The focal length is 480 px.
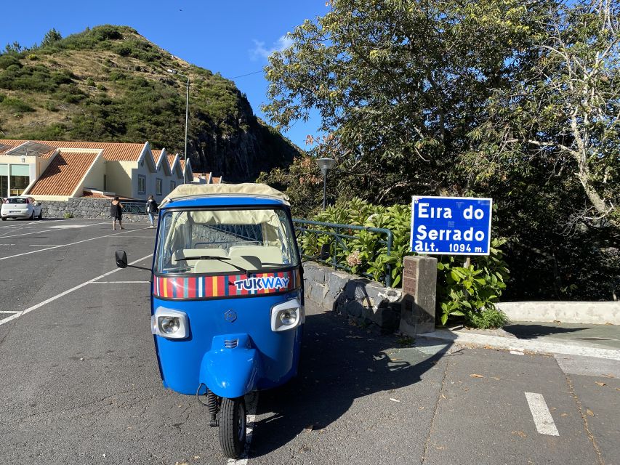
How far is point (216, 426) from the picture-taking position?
373 centimetres

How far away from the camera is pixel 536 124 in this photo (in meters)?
10.9

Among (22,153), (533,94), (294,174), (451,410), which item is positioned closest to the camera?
(451,410)

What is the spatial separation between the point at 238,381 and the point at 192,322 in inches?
25.2

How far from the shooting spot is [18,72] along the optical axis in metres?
66.9

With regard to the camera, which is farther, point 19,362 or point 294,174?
point 294,174

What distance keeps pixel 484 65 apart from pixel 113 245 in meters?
13.2

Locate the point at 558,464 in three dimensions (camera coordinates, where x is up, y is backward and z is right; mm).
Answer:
(-1637, -3377, 1753)

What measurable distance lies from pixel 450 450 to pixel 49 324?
19.0 ft

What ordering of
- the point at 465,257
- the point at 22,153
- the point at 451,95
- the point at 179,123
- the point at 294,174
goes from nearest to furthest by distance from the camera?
1. the point at 465,257
2. the point at 451,95
3. the point at 294,174
4. the point at 22,153
5. the point at 179,123

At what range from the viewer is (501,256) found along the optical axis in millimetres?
7504

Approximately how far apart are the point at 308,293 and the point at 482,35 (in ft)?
23.8

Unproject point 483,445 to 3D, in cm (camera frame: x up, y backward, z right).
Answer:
(-162, -363, 132)

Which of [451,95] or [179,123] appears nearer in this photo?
[451,95]

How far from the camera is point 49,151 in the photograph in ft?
133

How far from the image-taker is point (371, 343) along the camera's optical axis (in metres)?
6.18

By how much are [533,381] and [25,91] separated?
7349 centimetres

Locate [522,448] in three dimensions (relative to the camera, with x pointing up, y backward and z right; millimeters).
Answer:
(-1623, -3596, 1599)

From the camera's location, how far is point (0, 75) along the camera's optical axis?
64.2 metres

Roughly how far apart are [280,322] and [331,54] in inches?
401

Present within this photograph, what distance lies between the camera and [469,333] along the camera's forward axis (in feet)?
21.1

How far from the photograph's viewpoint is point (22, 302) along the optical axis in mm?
8070

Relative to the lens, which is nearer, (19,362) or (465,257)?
(19,362)
